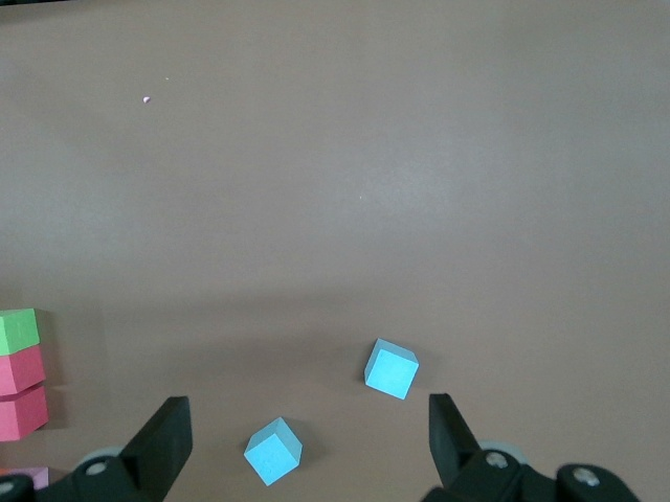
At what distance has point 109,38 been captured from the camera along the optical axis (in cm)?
63.1

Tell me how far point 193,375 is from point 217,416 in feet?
0.256

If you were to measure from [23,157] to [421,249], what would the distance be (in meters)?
0.652

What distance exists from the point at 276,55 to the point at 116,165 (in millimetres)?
307

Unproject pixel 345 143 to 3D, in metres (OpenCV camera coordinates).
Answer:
(0.013, -0.169, 0.630)

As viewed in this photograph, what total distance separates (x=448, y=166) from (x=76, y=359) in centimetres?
67.7

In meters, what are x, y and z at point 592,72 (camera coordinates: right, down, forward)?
(0.388, -0.275, 0.612)

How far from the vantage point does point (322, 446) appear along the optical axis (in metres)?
0.659

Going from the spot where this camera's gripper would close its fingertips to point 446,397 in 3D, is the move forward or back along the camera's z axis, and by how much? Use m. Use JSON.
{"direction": "back", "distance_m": 0.022}

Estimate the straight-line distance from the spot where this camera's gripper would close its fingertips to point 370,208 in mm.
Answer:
492

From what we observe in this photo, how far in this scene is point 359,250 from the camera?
0.639 meters

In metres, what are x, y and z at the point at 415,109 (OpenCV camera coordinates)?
(0.120, -0.222, 0.624)

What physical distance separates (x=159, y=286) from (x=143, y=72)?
33.8 centimetres

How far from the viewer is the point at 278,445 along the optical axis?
0.597m

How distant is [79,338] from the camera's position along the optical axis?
659 mm

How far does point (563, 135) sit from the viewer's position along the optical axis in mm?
619

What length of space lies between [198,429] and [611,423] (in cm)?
66.9

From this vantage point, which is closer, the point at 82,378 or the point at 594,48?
the point at 594,48

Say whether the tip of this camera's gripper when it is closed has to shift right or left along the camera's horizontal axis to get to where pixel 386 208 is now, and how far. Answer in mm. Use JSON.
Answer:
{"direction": "right", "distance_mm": 88}

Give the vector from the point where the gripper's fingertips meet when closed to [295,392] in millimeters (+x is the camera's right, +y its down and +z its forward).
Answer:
(-57, 167, 491)

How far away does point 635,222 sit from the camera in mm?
622

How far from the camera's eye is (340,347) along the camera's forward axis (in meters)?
0.649

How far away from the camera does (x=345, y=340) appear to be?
648 mm
